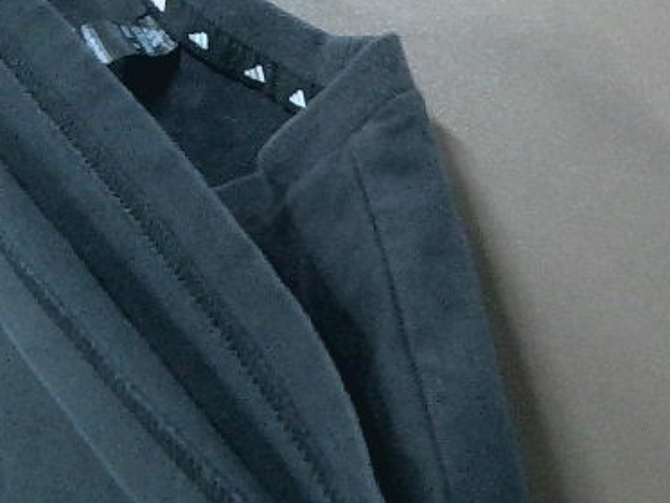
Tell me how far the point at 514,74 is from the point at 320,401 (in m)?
0.097

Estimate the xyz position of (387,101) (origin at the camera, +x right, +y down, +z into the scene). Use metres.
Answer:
(0.013, -0.037, 0.203)

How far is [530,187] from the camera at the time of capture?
21.0 cm

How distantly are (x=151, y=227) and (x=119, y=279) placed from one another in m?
0.015

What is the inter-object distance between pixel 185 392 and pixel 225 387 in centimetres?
1.0

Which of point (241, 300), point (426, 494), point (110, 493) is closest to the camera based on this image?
point (426, 494)

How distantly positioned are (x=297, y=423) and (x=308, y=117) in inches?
2.99

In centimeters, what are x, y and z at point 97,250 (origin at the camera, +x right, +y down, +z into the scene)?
(-5.9, 0.0, 20.7)

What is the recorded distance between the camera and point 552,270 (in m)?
0.207

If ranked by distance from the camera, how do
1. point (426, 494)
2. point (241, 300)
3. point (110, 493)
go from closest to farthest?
point (426, 494)
point (241, 300)
point (110, 493)

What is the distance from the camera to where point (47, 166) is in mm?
215

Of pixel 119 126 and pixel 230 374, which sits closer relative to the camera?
pixel 230 374

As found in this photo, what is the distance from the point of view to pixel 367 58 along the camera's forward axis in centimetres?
20.8

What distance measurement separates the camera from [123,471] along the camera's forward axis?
0.205 metres

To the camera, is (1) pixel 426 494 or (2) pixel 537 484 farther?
(2) pixel 537 484

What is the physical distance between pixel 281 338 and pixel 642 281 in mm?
88

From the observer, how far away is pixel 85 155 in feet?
0.703

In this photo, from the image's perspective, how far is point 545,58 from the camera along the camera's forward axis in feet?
0.693

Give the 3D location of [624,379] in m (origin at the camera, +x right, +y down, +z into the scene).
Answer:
(0.069, 0.030, 0.200)

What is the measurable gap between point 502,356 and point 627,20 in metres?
0.091

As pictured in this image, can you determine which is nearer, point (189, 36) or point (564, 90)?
point (564, 90)

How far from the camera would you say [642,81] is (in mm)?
205

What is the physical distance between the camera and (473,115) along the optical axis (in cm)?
21.5
